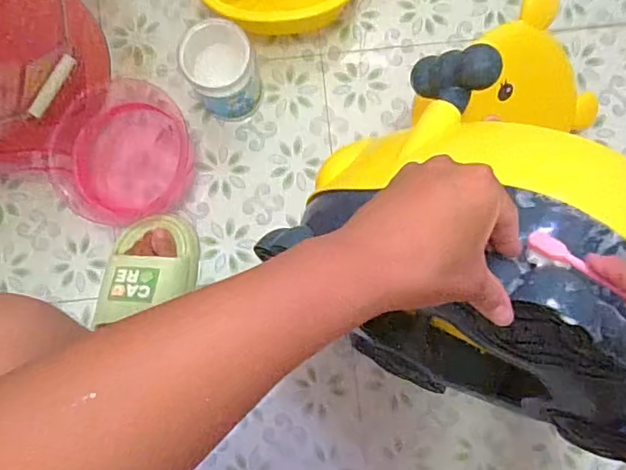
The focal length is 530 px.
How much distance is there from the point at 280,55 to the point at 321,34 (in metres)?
0.07

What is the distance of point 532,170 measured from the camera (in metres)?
0.43

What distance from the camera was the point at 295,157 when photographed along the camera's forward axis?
72.0 cm

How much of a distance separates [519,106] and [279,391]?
464 mm

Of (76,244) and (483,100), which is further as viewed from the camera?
(76,244)

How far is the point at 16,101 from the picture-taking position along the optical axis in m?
0.57

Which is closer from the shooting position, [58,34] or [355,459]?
[58,34]

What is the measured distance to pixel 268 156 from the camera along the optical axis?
0.72 meters

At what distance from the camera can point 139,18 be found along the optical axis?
753 mm

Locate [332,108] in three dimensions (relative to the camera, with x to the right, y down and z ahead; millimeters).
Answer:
(28, -174, 726)

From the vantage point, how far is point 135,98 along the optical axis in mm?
733

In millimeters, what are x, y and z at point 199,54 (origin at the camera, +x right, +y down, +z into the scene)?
(-130, -209, 617)

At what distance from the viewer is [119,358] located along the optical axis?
22.6 centimetres

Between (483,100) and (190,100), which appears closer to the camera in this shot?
(483,100)

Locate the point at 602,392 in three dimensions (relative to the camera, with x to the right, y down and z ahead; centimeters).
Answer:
(23.3, 12.6, 41.5)

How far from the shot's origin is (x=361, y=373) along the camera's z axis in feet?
2.27

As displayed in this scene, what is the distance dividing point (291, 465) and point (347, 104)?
489 mm

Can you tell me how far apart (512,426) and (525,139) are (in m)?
0.43

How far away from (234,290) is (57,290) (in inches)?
22.29

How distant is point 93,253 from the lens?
718 mm

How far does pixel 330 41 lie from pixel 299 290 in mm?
575
